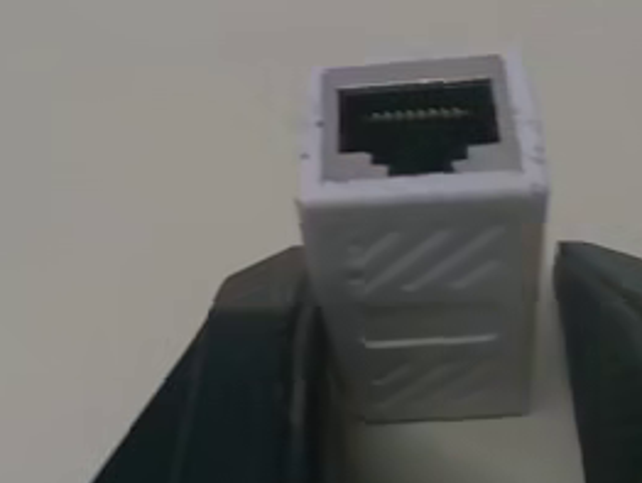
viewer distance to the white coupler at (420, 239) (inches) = 3.1
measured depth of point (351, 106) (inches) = 3.3
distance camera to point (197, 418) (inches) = 2.7
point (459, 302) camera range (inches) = 3.3
